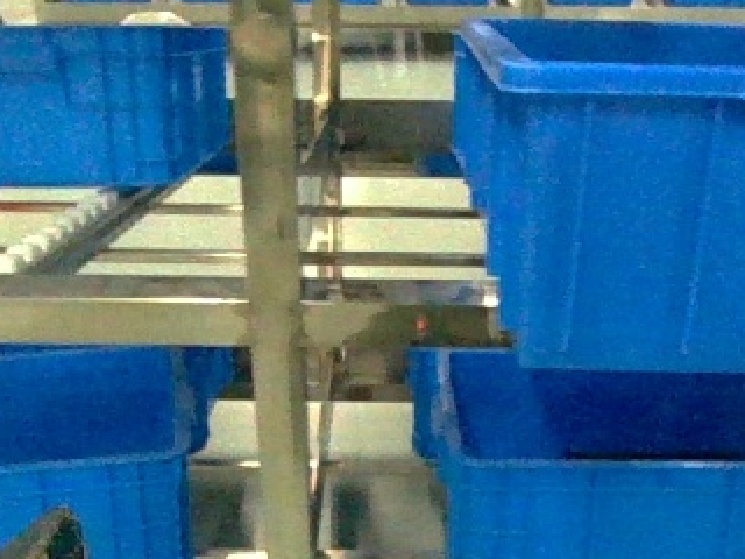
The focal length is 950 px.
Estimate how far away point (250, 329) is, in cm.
69.1
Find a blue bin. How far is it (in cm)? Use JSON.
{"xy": [40, 103], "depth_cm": 92.4}
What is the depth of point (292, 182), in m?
0.641
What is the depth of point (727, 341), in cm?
53.6
